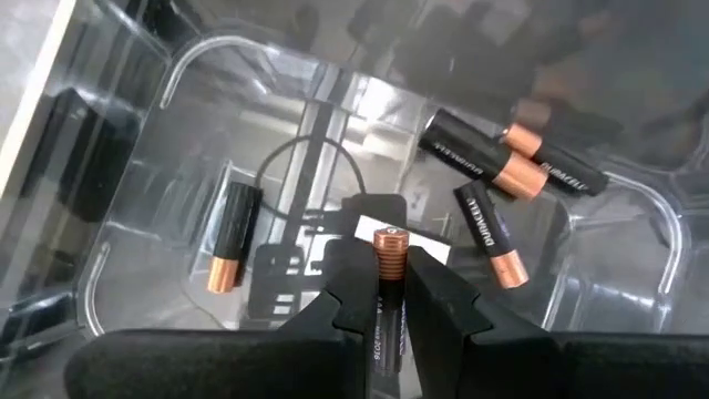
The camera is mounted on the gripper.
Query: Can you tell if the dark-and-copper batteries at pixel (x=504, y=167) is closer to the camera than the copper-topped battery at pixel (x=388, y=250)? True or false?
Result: false
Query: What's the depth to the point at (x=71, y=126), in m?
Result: around 0.139 m
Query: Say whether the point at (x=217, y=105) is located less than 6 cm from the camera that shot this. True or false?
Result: false
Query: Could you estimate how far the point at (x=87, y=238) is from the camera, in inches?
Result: around 5.5 in
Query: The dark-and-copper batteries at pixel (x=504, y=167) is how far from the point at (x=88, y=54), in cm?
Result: around 16.6 cm
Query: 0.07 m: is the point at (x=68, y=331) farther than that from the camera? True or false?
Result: true
